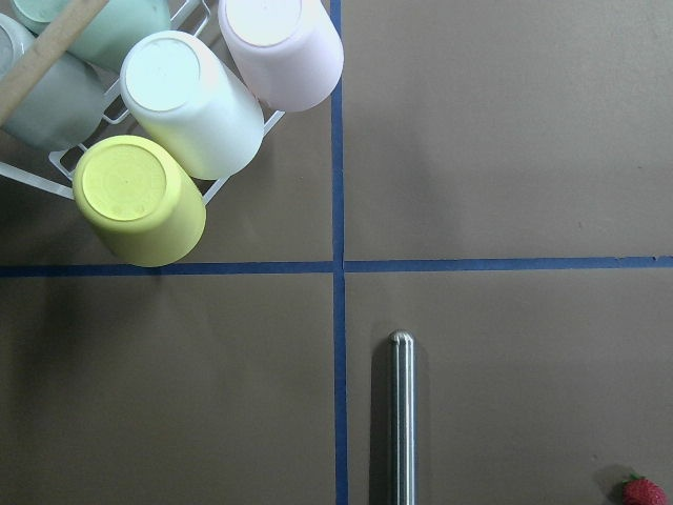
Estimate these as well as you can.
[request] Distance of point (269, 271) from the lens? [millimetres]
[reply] ~418 millimetres
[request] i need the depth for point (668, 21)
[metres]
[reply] ~0.426 metres
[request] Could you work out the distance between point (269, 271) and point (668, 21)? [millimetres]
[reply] ~412 millimetres
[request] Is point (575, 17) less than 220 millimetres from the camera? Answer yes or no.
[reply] No
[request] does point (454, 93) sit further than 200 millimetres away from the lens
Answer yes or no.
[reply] Yes
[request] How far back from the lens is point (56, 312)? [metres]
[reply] ~0.418 metres
